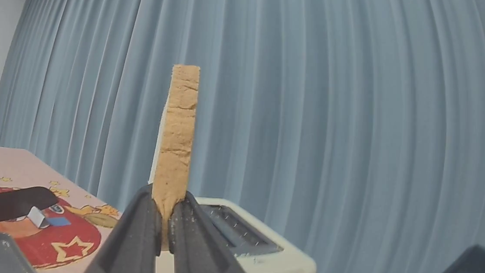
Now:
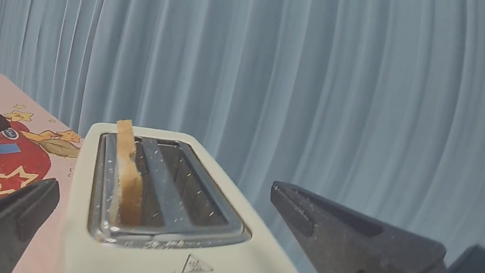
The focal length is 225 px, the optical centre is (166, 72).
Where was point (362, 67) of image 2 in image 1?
[357, 124]
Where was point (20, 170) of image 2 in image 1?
[77, 239]
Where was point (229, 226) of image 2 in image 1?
[270, 246]
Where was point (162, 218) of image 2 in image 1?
[232, 246]
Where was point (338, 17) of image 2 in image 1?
[329, 84]
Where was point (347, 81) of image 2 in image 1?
[345, 138]
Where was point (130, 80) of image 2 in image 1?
[147, 156]
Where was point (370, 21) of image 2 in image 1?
[357, 83]
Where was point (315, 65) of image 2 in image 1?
[315, 129]
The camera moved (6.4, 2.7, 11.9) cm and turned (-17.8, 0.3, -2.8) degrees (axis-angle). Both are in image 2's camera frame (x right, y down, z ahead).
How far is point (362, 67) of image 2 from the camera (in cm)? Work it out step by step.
In image 1: (357, 124)
Lens distortion: too large to triangulate
Depth ~ 58.0 cm
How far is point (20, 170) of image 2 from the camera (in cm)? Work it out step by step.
In image 1: (77, 239)
Lens distortion: too large to triangulate
Depth ~ 34.1 cm
